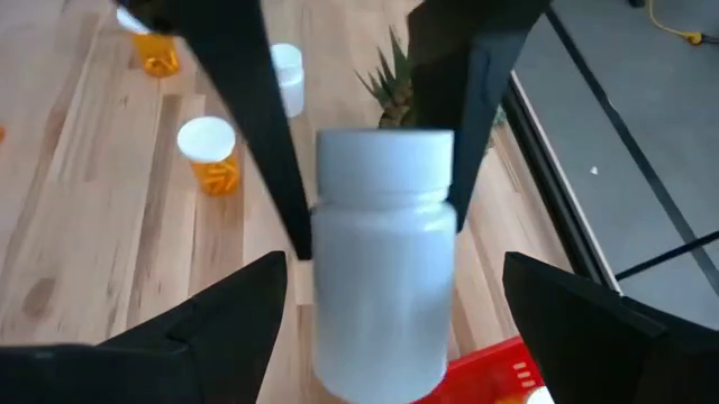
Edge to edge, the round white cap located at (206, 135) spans 2 inches.
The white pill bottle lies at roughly 3 inches from the camera.
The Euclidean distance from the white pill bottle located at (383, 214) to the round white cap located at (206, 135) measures 11 inches.
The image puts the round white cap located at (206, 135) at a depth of 12 inches.
